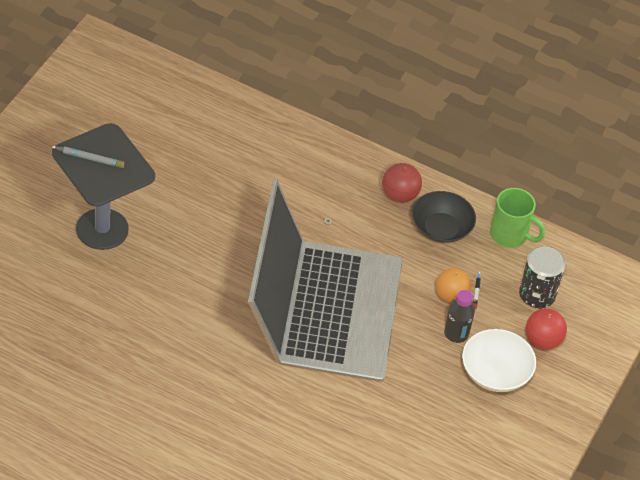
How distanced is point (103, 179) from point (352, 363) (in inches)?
22.97

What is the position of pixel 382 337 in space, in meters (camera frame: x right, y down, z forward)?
(0.119, 0.186, 4.203)

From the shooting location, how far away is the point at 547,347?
4.200 m

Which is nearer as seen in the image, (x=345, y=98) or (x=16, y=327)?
(x=16, y=327)

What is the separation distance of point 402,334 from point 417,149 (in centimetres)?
127.3

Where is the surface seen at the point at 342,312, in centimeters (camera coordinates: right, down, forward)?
(4.3, 13.9, 423.2)

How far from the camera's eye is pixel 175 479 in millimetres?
3977

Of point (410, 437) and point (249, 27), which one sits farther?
point (249, 27)

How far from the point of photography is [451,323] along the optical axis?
13.746 ft

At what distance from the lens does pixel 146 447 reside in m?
4.015

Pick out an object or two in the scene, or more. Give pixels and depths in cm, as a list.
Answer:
- bowl (499, 360): 420.3 cm
- mug (514, 218): 431.4 cm

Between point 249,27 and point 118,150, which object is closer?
point 118,150

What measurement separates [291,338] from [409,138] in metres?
1.371

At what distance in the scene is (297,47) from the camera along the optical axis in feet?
18.413

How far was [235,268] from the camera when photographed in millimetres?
4292

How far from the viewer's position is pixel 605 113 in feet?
18.250

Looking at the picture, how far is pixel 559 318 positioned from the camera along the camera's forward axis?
13.770ft

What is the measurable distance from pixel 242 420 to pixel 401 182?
2.047 ft
